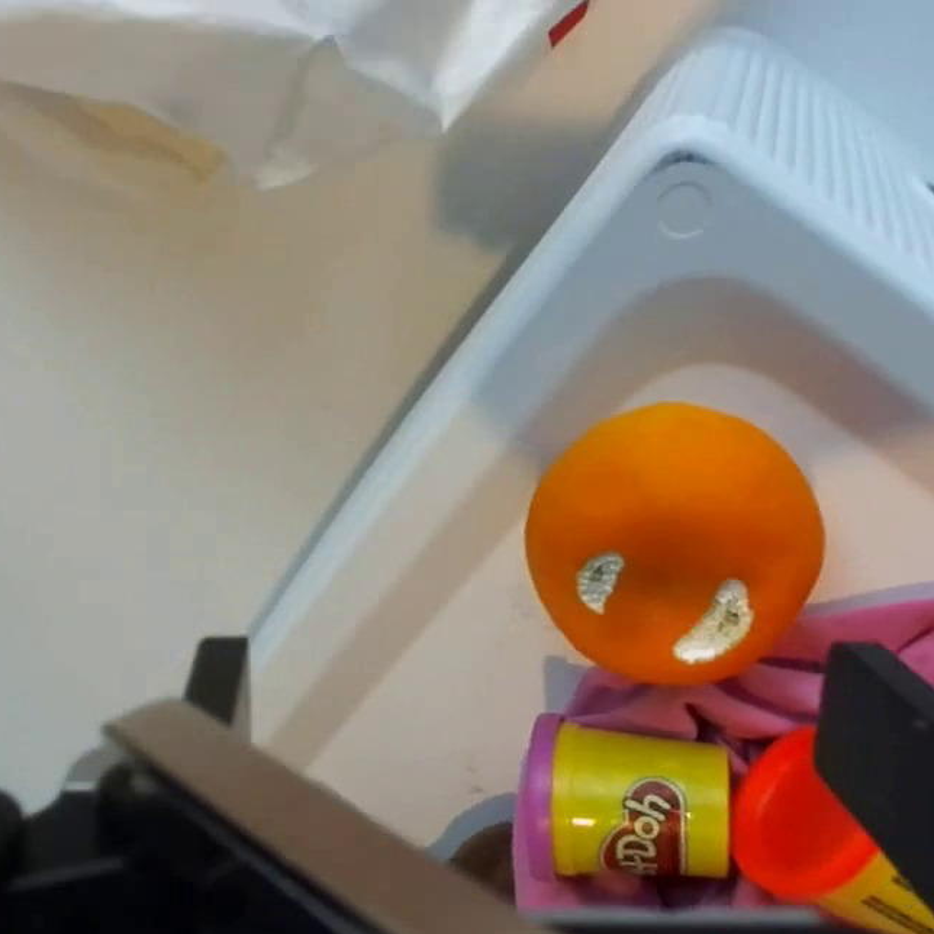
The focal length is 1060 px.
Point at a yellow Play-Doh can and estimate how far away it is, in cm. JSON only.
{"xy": [644, 802], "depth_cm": 30.1}
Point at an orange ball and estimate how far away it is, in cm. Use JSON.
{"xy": [675, 537], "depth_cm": 26.3}
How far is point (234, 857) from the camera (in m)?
0.092
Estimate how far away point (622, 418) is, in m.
0.283
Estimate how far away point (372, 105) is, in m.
0.330
